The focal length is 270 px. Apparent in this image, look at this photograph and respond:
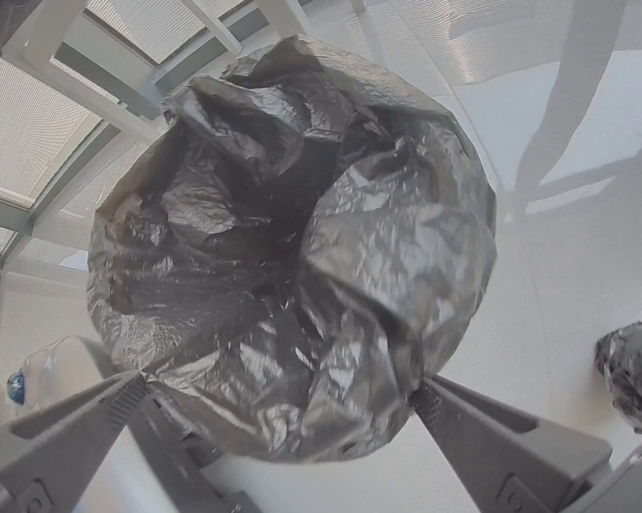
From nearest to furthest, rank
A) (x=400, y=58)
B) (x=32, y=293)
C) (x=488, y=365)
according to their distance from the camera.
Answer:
(x=488, y=365) < (x=400, y=58) < (x=32, y=293)

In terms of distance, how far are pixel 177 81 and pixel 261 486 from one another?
980 mm

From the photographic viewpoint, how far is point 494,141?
32.0 centimetres

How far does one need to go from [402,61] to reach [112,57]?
728 millimetres

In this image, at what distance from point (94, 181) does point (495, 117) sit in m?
1.185

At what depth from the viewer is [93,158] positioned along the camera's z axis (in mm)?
822

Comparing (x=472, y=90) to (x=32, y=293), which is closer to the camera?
(x=472, y=90)

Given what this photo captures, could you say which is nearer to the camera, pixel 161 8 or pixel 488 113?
pixel 488 113

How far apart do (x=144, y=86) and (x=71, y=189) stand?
0.710 metres

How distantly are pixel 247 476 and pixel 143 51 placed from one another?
3.568 ft

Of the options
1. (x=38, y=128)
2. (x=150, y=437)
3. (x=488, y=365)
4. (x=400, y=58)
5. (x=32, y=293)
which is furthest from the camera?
(x=32, y=293)

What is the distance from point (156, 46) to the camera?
57.6 cm

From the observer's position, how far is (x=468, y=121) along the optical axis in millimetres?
340

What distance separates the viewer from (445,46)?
1.206ft

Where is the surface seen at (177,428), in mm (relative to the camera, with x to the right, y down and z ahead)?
(-149, 193, 243)

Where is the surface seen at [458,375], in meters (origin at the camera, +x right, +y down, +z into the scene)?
(0.167, 0.141, 0.300)

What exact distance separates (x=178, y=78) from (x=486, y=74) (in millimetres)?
763

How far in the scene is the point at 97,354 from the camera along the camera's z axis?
0.734 ft

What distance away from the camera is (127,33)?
507 millimetres

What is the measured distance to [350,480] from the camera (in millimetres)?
308

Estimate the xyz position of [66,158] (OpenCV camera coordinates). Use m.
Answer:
(-1.143, -0.445, 0.844)

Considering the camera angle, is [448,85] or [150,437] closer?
[150,437]

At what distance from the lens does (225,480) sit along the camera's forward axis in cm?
33.7
